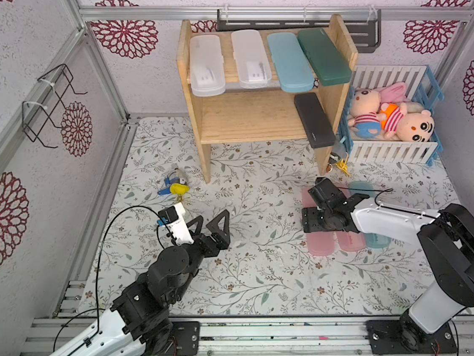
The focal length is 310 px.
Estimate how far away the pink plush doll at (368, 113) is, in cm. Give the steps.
Real size ≈ 16.8 cm
Opposite edges: (368, 89), (368, 137)
Apparent size = 137 − 89 = 48 px
Depth = focal length × real size / apparent size = 310 × 16.8 / 48 = 108.5 cm
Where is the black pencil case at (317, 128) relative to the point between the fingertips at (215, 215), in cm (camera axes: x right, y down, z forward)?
27.2, -22.0, 12.0
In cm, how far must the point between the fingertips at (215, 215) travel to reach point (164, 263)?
21.6
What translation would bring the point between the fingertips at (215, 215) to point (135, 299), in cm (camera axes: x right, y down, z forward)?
-12.2, 11.3, -18.8
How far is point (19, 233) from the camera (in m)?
0.744
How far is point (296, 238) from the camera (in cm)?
92.0
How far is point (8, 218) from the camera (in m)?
0.710
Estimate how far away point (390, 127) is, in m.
1.067
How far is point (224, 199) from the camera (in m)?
1.007
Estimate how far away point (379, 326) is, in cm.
76.9
